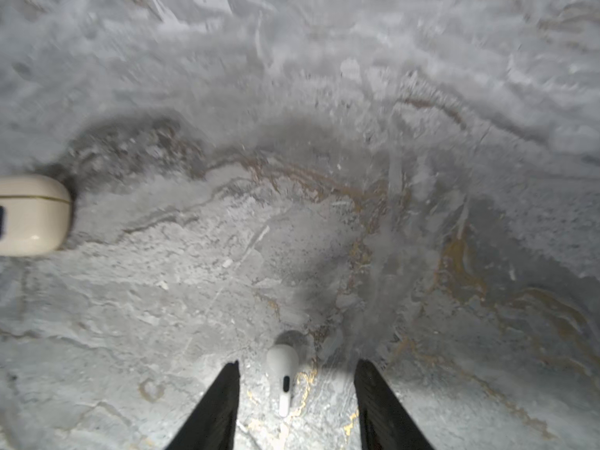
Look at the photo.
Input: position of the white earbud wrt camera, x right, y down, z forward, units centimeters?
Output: (-0.9, 6.3, 13.9)
